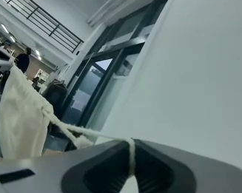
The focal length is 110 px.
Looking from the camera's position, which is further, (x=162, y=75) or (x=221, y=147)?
(x=162, y=75)

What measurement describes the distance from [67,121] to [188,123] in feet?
10.774

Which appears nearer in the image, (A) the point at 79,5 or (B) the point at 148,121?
(B) the point at 148,121

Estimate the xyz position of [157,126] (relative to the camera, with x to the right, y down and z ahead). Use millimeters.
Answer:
(215, 182, 647)

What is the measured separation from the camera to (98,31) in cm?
430.2

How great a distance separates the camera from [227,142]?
0.347 metres

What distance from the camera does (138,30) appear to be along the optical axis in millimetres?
2185

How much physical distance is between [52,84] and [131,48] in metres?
2.491

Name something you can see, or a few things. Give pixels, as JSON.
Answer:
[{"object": "bag", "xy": [20, 115]}, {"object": "cord", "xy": [81, 133]}]

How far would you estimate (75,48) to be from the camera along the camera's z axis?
16.161 ft

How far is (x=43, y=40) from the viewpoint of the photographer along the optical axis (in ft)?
13.081

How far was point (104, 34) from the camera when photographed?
421.3 centimetres

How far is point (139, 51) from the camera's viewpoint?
185.1 cm

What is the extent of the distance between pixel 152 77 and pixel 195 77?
0.337 meters

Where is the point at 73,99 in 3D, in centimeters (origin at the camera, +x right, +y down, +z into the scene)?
(-137.7, 10.0, 319.6)

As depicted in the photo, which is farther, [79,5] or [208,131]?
[79,5]

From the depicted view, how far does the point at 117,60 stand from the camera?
6.529 feet

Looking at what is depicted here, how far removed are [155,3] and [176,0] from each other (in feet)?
5.633
